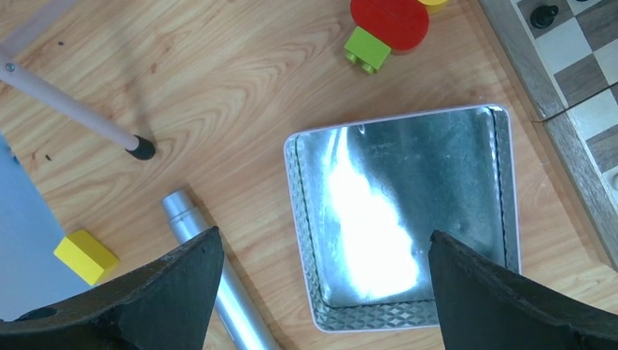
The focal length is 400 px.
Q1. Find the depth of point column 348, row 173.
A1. It's about 359 mm away.

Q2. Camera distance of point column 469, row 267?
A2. I'd say 105 mm.

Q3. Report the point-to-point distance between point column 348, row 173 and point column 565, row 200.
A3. Looks like 186 mm.

